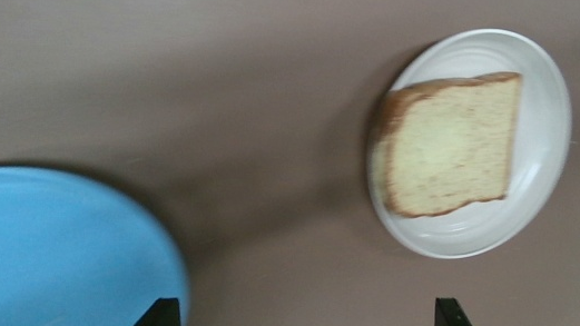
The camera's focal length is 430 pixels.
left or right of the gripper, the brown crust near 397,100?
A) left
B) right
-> B)
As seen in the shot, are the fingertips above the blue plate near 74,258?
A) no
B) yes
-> A)
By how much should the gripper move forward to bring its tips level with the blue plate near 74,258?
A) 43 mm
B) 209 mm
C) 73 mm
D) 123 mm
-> D)
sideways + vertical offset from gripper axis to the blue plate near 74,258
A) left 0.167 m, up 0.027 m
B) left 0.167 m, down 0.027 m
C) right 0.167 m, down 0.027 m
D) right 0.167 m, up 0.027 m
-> B)
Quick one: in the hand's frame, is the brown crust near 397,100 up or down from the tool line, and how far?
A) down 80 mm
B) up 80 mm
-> B)
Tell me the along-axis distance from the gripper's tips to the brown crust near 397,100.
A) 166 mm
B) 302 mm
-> A)
